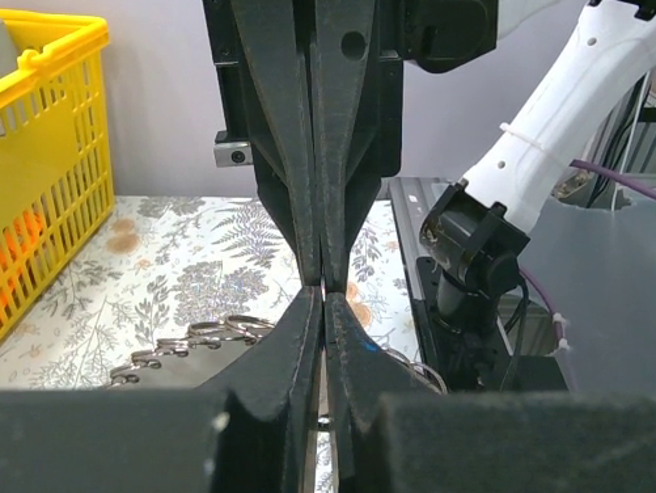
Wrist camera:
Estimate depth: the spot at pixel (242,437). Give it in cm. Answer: 3.7
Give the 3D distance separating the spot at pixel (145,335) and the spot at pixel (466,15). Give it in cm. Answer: 41.5
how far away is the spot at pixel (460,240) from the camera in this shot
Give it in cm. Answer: 44.2
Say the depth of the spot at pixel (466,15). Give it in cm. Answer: 27.0
